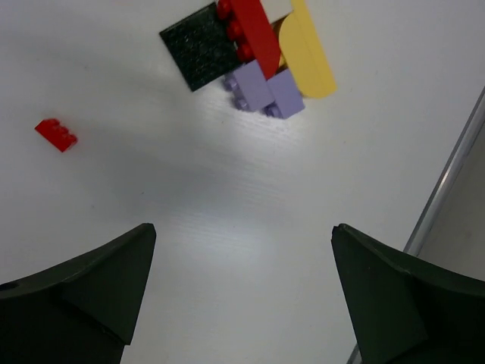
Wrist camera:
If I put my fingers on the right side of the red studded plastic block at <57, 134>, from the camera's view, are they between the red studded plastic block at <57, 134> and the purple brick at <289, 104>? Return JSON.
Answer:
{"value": "yes"}
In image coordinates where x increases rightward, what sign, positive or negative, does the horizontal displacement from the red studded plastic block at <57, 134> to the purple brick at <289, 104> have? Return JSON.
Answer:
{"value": "positive"}
